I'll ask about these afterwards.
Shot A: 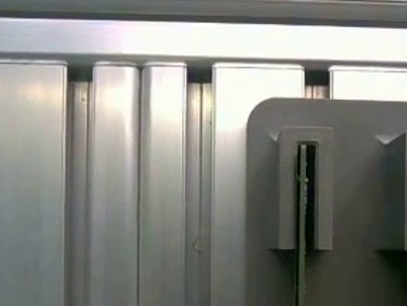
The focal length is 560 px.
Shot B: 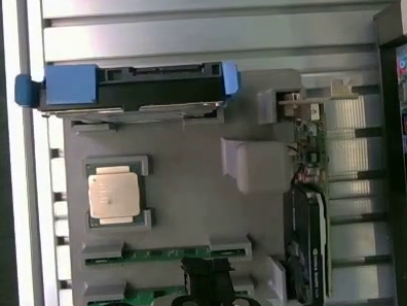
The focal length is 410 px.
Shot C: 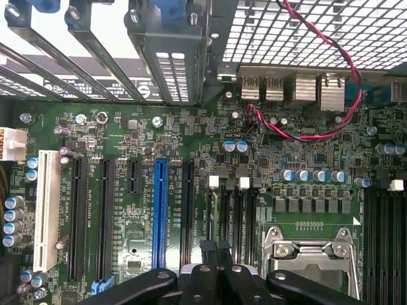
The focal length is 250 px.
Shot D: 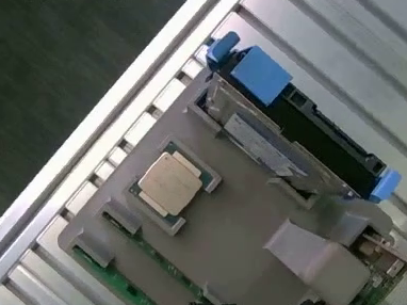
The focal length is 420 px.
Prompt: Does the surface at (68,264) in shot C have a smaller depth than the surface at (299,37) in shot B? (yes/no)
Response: Yes

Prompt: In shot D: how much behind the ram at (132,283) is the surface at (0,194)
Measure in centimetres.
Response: 83.2cm

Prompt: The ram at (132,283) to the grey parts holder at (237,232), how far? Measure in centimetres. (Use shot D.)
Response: 10.0cm

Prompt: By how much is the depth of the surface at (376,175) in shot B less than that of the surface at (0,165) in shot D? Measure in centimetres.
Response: 80.8cm

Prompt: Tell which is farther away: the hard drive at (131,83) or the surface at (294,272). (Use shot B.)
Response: The surface at (294,272)

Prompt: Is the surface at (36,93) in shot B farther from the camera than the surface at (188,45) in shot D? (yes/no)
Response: No

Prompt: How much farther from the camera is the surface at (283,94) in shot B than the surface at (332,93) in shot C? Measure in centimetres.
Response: 16.6cm

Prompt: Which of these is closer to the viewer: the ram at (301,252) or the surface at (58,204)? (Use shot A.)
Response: The ram at (301,252)

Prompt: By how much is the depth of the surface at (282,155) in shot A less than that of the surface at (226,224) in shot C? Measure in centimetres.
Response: 2.9cm

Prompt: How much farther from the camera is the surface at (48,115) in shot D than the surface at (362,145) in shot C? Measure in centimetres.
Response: 100.8cm

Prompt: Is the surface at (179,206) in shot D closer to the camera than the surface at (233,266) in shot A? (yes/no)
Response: No

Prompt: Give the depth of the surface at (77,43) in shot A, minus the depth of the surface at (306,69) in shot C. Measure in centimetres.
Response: 3.6cm

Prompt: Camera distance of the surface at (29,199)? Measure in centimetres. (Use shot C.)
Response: 18.7cm

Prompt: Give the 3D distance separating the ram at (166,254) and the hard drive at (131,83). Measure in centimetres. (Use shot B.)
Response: 19.1cm

